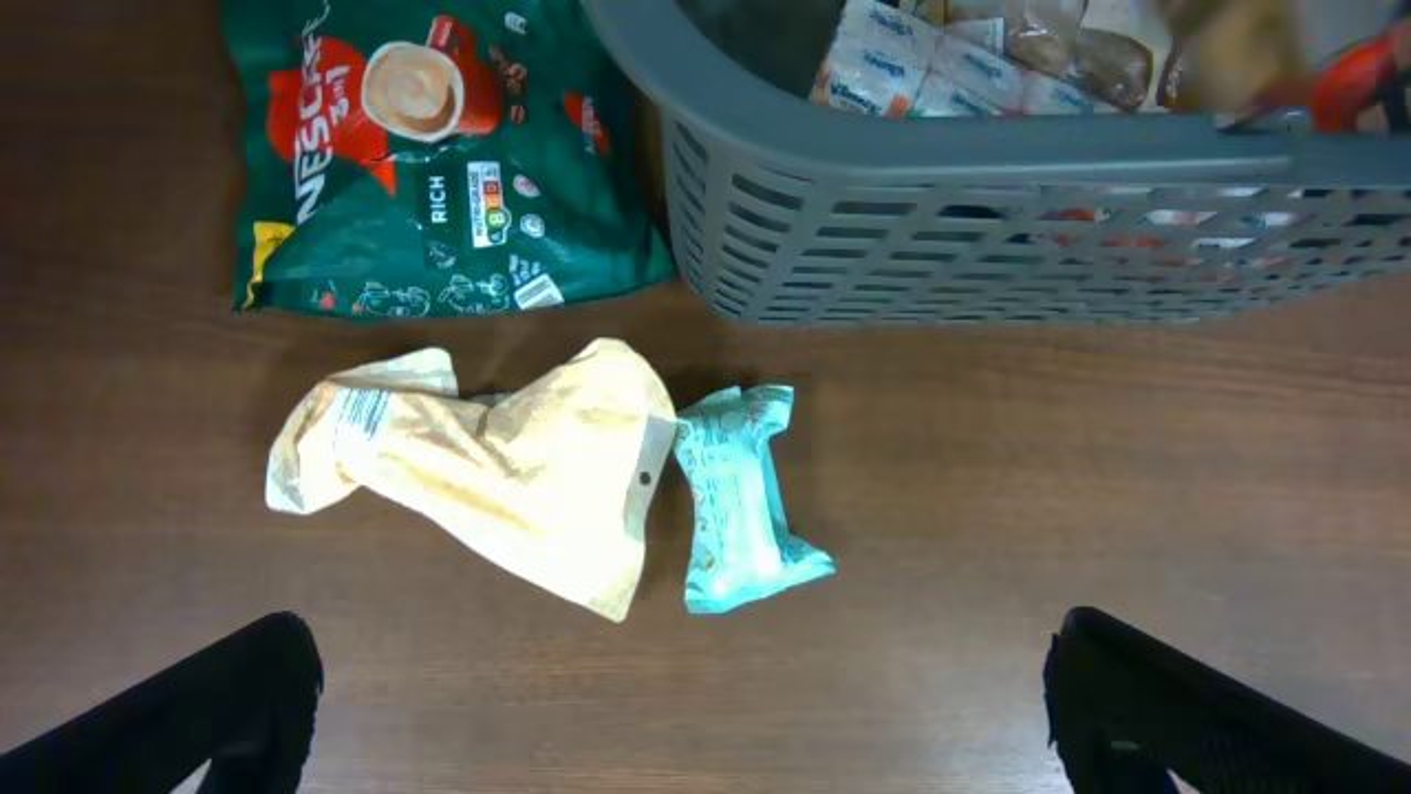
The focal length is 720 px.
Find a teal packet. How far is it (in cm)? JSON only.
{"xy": [739, 497], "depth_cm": 37.7}
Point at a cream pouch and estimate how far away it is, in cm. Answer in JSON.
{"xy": [497, 468], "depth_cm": 38.2}
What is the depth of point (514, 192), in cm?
37.4
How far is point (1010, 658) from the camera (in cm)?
41.9
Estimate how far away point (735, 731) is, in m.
0.396
